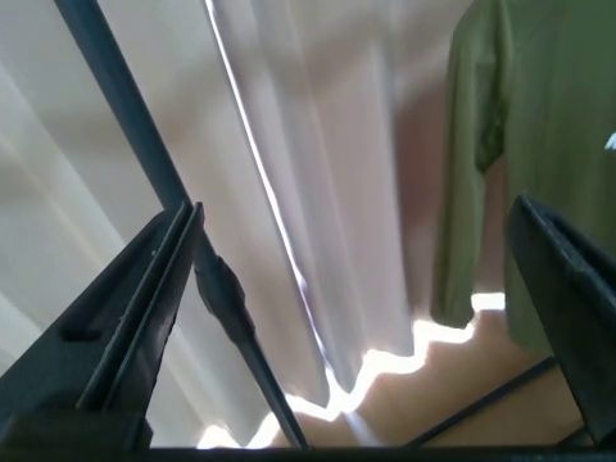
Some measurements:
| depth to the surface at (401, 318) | 740 mm. |
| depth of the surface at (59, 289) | 467 mm. |
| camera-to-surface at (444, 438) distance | 896 mm. |
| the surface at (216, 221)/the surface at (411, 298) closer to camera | The surface at (216, 221). |
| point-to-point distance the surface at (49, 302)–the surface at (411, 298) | 531 mm. |
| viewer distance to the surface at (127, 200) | 453 mm. |
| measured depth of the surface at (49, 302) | 474 mm. |
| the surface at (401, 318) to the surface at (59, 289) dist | 524 mm. |
